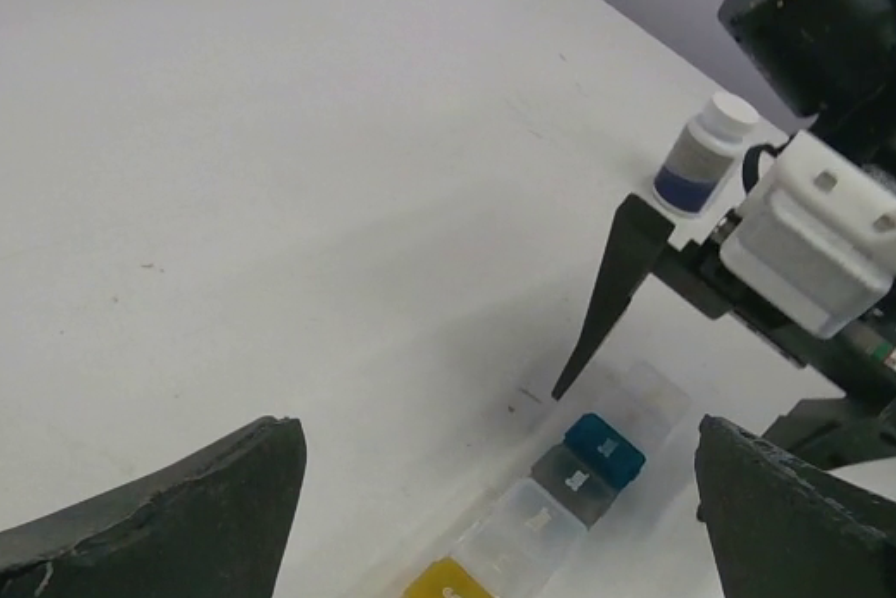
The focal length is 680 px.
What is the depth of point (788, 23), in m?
0.242
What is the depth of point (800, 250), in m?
0.185
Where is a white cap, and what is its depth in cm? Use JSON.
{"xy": [726, 114], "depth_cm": 48.0}
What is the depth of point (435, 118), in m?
0.522
